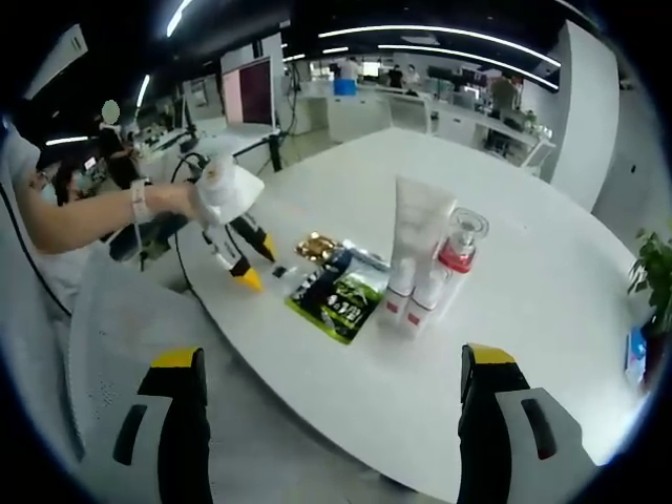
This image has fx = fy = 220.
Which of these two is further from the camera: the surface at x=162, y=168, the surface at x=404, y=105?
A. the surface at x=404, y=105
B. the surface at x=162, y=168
A
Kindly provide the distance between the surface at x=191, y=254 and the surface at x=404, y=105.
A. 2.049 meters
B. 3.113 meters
A
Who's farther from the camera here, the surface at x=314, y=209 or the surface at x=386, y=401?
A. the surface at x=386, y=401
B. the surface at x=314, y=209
B
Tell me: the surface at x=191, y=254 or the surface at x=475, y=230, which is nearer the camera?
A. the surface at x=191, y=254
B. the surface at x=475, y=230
B
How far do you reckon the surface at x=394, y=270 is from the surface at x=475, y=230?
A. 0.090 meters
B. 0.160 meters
A
